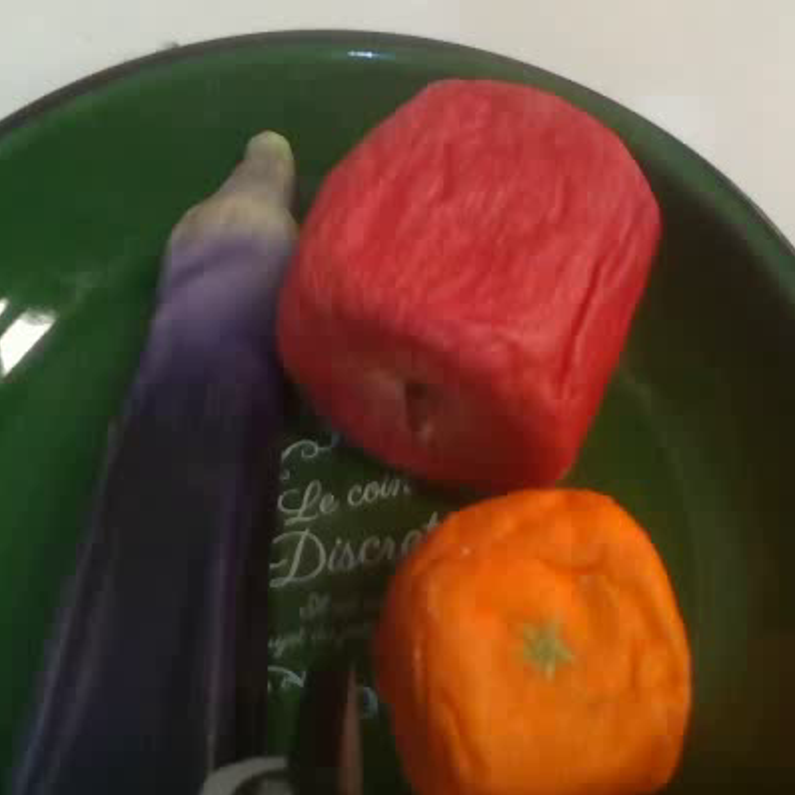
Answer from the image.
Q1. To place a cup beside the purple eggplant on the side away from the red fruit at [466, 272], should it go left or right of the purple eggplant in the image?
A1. Left

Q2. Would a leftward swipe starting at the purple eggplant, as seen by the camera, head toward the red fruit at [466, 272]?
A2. No

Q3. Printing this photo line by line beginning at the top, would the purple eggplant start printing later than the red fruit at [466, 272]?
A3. Yes

